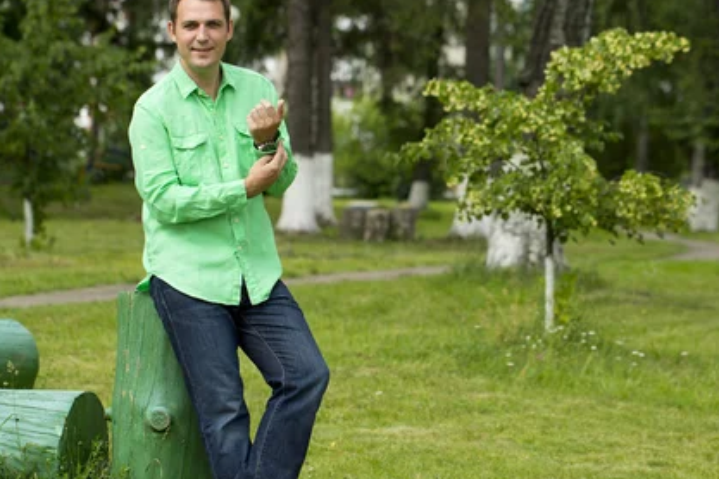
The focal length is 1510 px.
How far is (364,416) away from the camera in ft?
30.8

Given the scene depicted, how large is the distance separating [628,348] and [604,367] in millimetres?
1039

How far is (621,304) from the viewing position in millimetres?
16195

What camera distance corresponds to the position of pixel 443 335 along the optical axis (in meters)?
13.0

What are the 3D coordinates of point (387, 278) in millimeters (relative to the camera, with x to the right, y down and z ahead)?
(341, 480, 18671)

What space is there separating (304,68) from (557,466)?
20.3m

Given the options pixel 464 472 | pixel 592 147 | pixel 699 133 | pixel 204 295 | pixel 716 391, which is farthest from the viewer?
pixel 699 133

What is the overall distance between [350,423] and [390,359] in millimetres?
2685

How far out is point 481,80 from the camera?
87.9ft

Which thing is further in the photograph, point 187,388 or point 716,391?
point 716,391

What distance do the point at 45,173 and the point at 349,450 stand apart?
542 inches

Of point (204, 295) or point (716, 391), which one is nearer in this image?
point (204, 295)

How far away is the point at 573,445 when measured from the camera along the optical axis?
8575mm

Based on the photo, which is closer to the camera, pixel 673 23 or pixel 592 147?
pixel 592 147

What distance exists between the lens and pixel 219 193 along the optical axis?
522 centimetres

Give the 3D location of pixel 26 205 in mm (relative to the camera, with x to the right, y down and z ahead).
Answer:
(-4867, -492, 22092)

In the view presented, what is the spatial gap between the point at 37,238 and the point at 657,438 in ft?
47.2

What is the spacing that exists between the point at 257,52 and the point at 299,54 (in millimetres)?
12154

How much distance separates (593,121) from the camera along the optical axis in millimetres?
12463

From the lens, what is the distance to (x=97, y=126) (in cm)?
2354

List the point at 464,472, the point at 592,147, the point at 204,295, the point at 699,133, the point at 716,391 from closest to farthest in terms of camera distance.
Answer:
the point at 204,295 → the point at 464,472 → the point at 716,391 → the point at 592,147 → the point at 699,133

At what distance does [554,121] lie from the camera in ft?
38.6

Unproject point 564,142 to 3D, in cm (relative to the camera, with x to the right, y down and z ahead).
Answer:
(159, -76, 1172)
